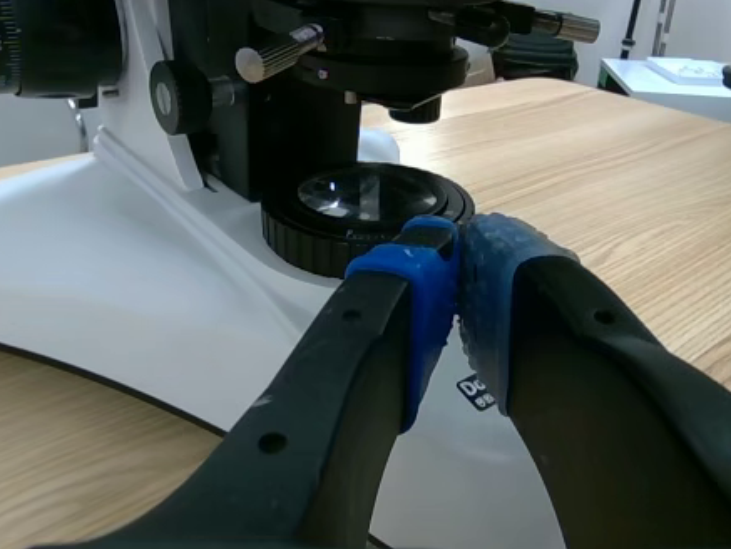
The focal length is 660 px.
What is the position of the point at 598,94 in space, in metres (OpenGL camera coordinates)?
(0.254, 0.197, -0.700)

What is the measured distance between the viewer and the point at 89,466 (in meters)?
0.22

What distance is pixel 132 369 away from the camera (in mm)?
222

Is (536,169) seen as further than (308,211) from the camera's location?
Yes

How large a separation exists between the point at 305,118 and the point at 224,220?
0.04 metres

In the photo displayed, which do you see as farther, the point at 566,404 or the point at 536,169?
the point at 536,169

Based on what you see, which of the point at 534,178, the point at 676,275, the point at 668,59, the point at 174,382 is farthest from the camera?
the point at 668,59

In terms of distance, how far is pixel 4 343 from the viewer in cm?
24.8

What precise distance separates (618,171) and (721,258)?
0.14 meters

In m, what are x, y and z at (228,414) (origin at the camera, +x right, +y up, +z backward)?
(-0.042, -0.043, -0.205)

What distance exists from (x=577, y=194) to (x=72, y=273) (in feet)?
1.07

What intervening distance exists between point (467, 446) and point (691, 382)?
88 mm

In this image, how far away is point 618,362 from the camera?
8.1 centimetres

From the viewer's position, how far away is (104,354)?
226mm

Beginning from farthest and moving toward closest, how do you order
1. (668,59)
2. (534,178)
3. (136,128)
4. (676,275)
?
(668,59)
(534,178)
(676,275)
(136,128)

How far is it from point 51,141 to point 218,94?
1312mm

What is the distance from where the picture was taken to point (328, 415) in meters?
0.07

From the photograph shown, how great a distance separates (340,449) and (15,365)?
23.3 centimetres

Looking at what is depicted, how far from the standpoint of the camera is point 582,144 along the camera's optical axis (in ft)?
1.76

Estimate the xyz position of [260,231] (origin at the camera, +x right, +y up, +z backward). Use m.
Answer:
(-0.032, 0.013, -0.205)

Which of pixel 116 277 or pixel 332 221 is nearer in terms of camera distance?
pixel 332 221

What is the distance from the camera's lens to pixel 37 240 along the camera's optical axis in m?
0.24

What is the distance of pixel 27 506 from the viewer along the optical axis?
0.670ft
